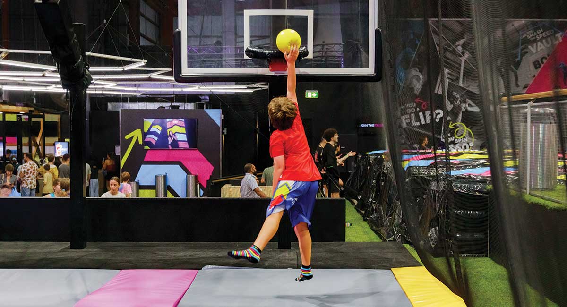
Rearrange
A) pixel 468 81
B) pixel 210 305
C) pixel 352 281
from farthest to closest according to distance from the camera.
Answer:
pixel 352 281 > pixel 210 305 > pixel 468 81

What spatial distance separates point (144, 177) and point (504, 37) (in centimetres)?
712

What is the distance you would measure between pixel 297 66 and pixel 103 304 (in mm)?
2630

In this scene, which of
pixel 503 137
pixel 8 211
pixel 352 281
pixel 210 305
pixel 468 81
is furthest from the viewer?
pixel 8 211

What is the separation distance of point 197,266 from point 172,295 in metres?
0.97

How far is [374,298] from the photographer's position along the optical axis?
3.18 metres

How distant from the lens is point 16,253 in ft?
15.4

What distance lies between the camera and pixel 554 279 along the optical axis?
5.99ft

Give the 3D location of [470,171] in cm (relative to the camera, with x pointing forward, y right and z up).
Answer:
(303, 120, -11)

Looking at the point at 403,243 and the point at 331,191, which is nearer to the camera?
the point at 403,243

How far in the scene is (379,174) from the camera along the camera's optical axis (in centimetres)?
712

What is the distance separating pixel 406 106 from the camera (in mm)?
3639

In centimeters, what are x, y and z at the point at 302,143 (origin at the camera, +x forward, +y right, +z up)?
(317, 13, 7)

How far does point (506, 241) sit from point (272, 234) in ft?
4.95

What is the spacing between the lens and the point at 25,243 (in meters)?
5.15

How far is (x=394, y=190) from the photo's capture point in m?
6.21

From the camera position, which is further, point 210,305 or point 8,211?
point 8,211

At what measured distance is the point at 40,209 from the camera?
5.22 m

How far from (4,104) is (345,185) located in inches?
285

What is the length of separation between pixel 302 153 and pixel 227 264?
5.33 ft

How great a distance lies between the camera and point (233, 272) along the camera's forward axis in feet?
12.5

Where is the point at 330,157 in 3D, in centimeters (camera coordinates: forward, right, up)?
(716, 71, -6)

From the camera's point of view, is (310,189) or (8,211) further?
(8,211)
